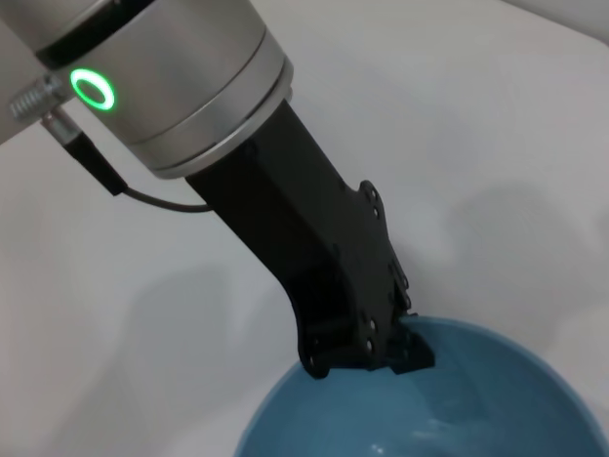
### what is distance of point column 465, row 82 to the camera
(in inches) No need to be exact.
20 in

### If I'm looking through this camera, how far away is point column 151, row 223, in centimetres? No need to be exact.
52 cm

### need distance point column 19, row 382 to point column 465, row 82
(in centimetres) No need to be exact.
44 cm

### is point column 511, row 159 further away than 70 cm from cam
No

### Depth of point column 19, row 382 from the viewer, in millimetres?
457 mm

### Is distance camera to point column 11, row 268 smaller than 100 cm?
Yes

